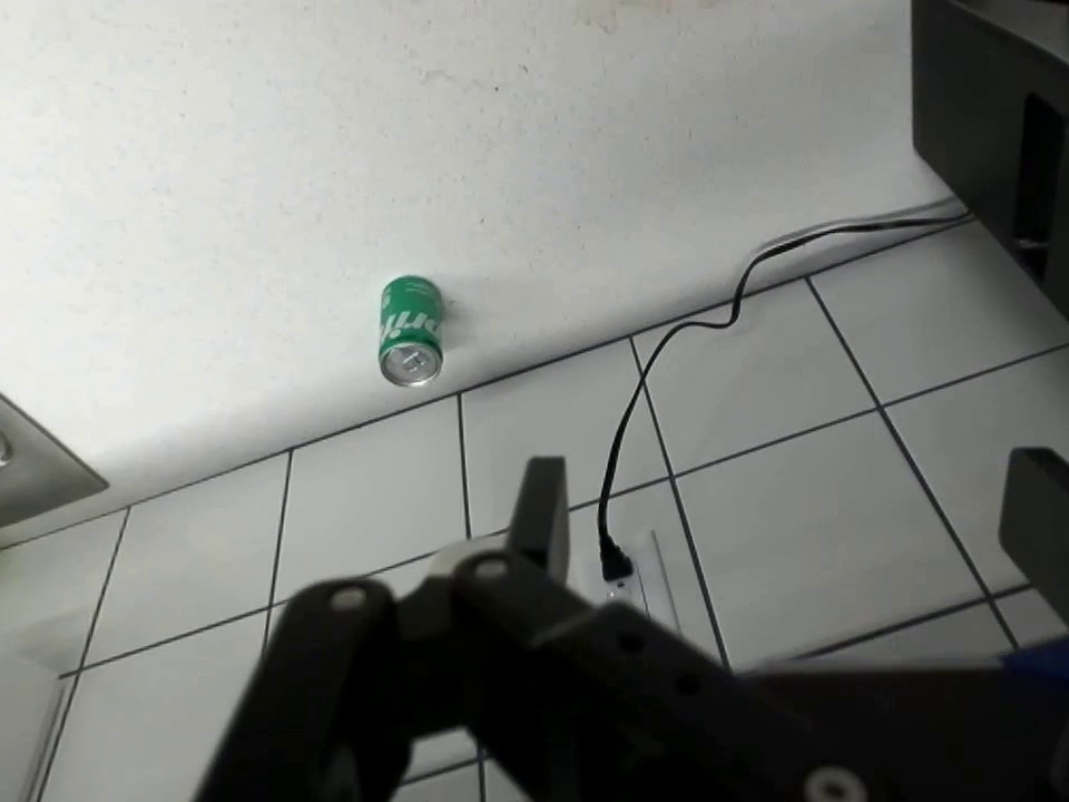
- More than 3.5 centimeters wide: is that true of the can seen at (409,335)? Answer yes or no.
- yes
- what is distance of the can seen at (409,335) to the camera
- approx. 728 millimeters
